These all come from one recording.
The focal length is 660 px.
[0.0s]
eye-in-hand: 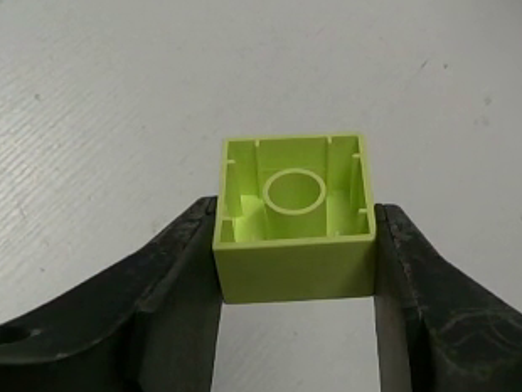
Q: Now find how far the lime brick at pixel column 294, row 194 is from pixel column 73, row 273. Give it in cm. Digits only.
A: 19.7
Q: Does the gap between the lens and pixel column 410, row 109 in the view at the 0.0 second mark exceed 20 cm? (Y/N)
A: Y
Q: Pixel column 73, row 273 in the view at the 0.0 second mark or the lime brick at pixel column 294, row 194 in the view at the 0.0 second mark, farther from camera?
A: pixel column 73, row 273 in the view at the 0.0 second mark
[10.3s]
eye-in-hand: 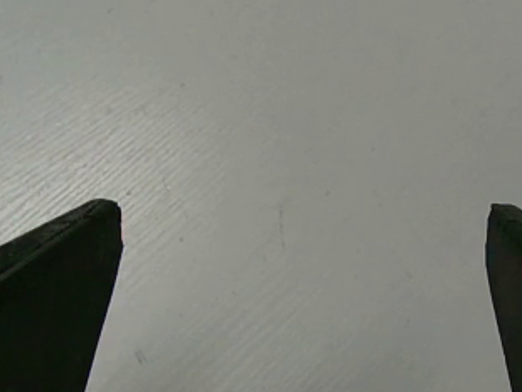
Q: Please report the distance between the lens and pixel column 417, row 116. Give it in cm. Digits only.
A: 38.2
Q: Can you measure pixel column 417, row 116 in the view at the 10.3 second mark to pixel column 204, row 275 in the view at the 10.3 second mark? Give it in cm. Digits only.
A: 15.4
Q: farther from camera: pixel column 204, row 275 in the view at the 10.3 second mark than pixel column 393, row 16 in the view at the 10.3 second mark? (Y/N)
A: N
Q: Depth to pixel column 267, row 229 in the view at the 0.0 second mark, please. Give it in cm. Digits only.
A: 14.2
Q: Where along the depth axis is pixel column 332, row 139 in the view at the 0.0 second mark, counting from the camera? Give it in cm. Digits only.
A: 14.5
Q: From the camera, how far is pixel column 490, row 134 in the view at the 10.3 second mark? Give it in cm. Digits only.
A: 39.1
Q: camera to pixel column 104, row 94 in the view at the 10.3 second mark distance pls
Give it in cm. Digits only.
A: 34.4
